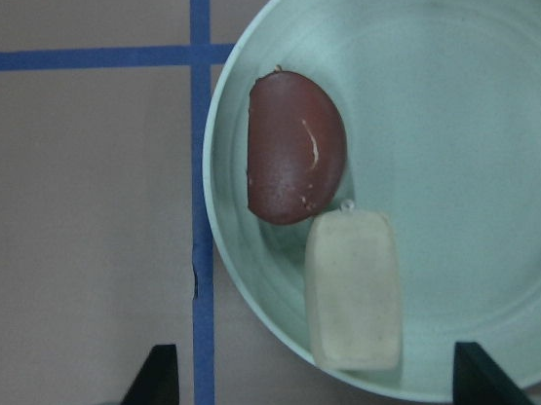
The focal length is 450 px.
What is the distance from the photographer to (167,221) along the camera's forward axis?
22.1cm

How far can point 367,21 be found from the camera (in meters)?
0.206

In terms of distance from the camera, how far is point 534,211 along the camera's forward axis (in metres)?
0.206

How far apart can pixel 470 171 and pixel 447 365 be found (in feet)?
0.291

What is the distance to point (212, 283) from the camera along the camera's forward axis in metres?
0.221

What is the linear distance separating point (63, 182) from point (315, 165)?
0.424 ft

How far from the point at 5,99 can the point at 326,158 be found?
0.165 m

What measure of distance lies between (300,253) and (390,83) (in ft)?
0.297

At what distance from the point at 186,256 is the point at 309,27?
12.2 centimetres

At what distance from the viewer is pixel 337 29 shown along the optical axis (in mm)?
206

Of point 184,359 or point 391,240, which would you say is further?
point 184,359

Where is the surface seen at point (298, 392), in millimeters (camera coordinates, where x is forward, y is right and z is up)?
(220, 14, -92)

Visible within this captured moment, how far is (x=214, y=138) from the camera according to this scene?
7.63 inches

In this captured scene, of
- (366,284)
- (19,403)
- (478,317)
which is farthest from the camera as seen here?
(19,403)

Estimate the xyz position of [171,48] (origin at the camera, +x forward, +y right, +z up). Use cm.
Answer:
(21.8, -4.8, 7.5)

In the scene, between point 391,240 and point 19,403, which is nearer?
point 391,240

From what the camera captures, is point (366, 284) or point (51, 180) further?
point (51, 180)

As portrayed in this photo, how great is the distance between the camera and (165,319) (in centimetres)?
22.3

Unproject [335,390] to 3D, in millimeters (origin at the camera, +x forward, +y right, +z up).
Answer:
(218, 31, -91)

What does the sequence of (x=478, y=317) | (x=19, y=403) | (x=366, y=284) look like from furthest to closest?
(x=19, y=403)
(x=478, y=317)
(x=366, y=284)

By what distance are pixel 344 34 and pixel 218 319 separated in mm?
148

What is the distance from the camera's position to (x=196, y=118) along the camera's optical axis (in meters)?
0.219

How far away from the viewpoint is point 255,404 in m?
0.221
